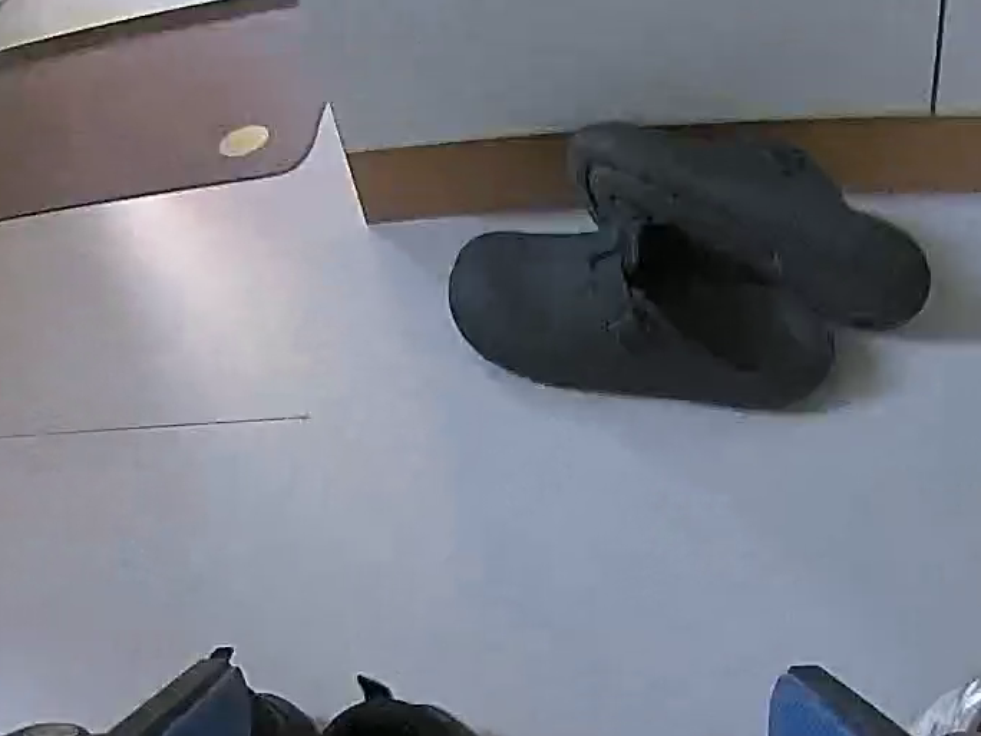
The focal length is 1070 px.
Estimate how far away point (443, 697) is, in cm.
64.2
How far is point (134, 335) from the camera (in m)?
0.91
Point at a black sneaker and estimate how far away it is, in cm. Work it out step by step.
Location: (756, 200)
Edge pixels: (578, 133), (930, 284)
Size in the image = √((930 - 578)² + (284 - 133)²) = 383 px
Physical size ≈ 28.8 cm
Distance from the camera = focal length · physical size / size in the image = 1070 · 28.8 / 383 = 80.5 cm
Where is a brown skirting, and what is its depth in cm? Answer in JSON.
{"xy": [907, 148], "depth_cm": 82.9}
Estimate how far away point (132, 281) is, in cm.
95.8
